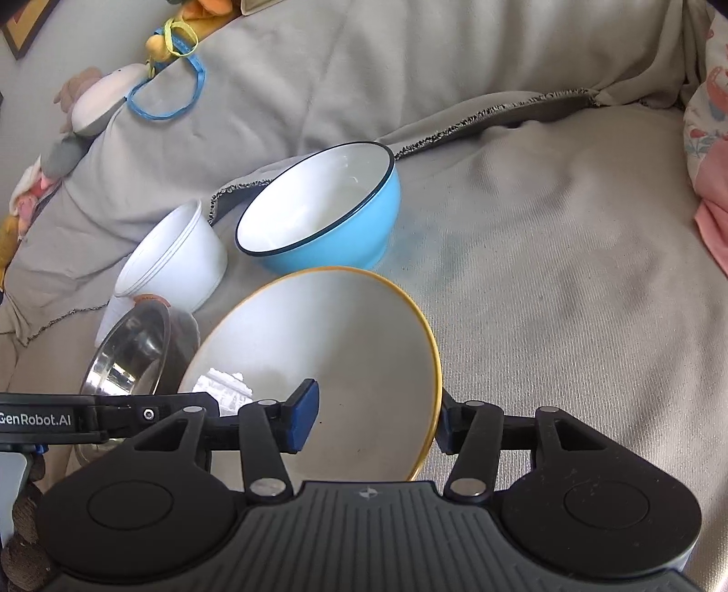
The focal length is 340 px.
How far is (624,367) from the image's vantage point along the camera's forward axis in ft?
0.480

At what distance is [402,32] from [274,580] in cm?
48.9

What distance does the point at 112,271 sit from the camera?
2.077ft

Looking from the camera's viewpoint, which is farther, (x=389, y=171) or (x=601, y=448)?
(x=389, y=171)

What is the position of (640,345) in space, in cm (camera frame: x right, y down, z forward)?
(15.6, 2.2, 14.8)

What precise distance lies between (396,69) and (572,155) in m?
0.253

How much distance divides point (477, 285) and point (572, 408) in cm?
10.3

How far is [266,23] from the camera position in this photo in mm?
324

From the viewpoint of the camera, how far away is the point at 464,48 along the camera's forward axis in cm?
33.1

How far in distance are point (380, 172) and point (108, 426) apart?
26.5cm

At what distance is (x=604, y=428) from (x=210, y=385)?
21.2 centimetres

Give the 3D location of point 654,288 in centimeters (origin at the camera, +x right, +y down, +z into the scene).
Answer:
(18.5, -1.3, 16.1)

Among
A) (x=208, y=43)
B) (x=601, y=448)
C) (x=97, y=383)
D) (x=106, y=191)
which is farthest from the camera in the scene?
(x=106, y=191)

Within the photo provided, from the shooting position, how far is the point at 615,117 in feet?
0.952

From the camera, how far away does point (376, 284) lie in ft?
0.478

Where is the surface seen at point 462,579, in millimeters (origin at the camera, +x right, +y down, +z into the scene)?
(13, 38, 35)

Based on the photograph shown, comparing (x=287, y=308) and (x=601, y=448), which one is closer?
(x=601, y=448)

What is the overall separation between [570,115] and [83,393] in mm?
651

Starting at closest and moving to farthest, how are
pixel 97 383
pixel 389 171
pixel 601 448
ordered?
1. pixel 601 448
2. pixel 389 171
3. pixel 97 383

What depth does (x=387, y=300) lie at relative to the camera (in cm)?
14.0

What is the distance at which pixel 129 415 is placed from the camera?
154mm

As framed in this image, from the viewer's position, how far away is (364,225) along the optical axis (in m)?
0.216

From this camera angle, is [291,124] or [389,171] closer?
[389,171]
